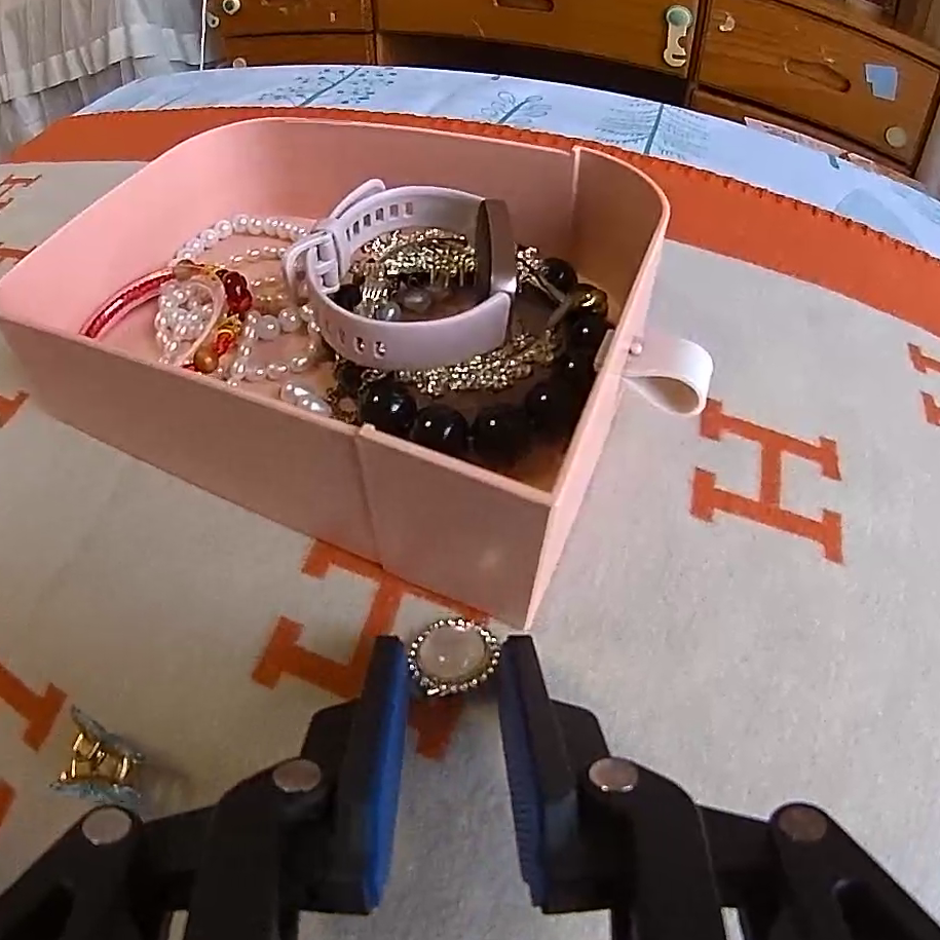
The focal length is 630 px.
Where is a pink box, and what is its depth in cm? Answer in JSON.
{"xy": [451, 504], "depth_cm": 10.9}
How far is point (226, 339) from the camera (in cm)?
17.5
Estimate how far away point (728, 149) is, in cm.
29.4
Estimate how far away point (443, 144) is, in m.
0.19
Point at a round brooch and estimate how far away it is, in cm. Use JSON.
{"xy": [456, 654], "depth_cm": 12.8}
